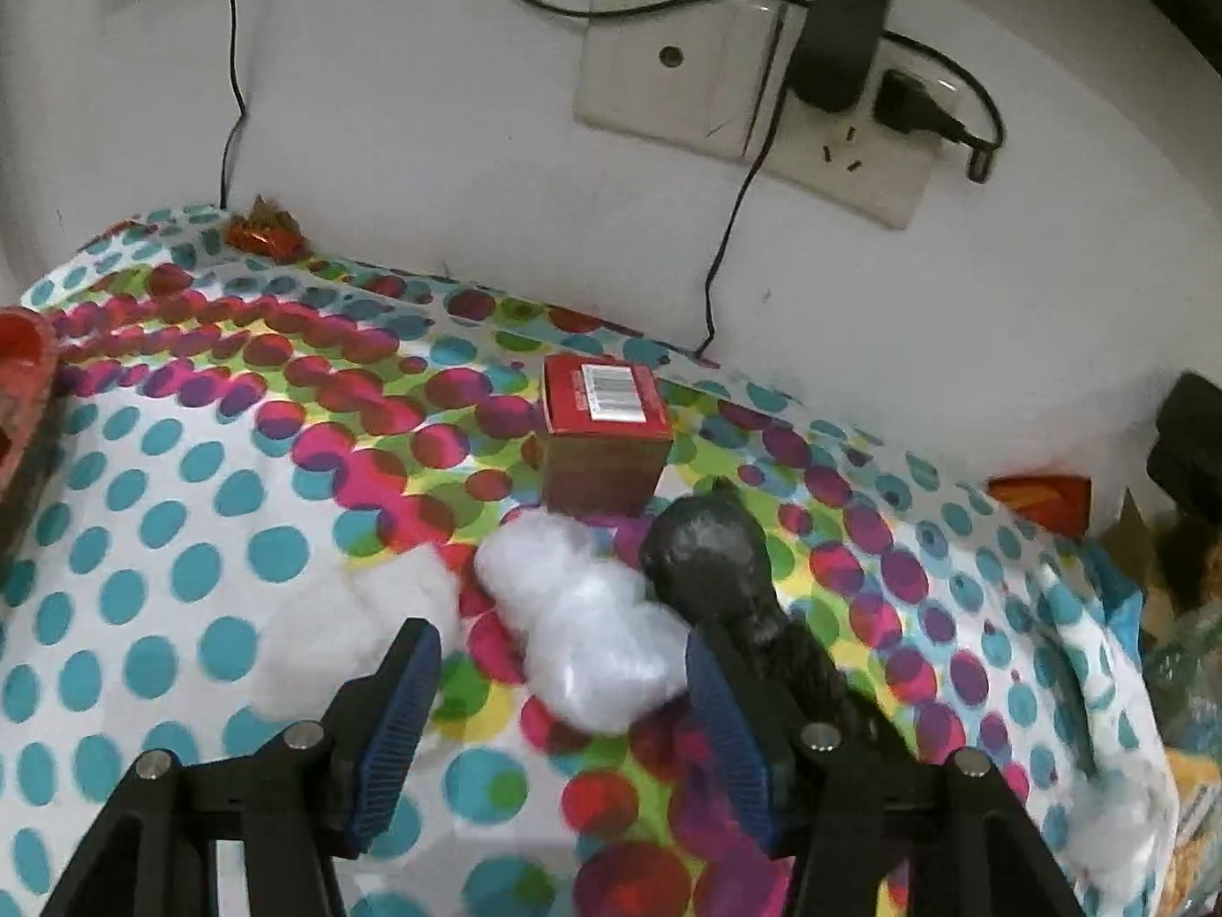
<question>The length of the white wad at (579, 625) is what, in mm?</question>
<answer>approx. 68 millimeters</answer>
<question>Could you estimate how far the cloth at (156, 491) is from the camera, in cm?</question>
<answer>approx. 18.9 centimeters</answer>
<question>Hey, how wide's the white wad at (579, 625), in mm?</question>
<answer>approx. 43 millimeters</answer>
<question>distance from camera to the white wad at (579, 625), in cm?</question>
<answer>approx. 14.5 centimeters</answer>
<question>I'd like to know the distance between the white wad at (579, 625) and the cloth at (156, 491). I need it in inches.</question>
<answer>approx. 7.5 inches</answer>
